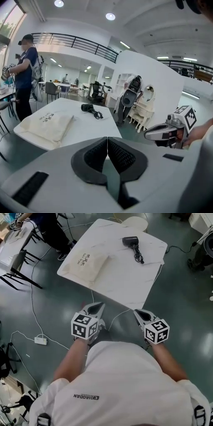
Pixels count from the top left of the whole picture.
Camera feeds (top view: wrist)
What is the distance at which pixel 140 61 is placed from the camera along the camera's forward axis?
2.297m

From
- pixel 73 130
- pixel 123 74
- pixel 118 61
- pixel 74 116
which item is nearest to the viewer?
pixel 73 130

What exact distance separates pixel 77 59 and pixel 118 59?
2.857 m

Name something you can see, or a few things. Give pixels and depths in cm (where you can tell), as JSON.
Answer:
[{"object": "dryer", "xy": [87, 107], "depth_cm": 61.4}, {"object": "bag", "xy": [48, 124]}]

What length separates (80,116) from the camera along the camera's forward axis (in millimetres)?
523

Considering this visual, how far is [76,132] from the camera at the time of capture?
1.157 ft

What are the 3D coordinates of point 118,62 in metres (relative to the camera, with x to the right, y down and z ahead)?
(0.793, -3.088, 3.788)

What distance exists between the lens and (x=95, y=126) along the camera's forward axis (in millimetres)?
460

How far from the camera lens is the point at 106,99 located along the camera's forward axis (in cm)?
343.9

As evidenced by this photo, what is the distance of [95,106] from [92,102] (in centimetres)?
245.3

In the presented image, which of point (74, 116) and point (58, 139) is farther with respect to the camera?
point (74, 116)

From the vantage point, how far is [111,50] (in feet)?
11.600

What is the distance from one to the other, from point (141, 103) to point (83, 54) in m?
4.202

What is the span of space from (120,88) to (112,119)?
282.7 cm

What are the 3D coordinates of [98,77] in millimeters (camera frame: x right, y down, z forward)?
(-547, -1948, 3973)

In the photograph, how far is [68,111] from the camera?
53.4cm

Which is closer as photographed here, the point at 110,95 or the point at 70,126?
the point at 70,126

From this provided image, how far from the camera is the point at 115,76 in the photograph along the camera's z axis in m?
3.919
